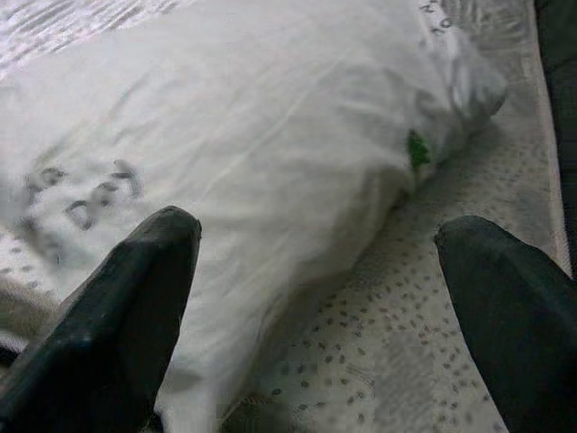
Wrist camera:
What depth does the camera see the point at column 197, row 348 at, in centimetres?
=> 24.9
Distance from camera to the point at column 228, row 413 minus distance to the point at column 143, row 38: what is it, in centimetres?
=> -7.1
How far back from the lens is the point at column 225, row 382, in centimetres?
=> 25.4
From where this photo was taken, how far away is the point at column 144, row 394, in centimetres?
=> 7.0
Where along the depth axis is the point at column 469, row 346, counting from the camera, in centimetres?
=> 8.8
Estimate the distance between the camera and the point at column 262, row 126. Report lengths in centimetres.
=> 30.2
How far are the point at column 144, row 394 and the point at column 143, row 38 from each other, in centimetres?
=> 35.2
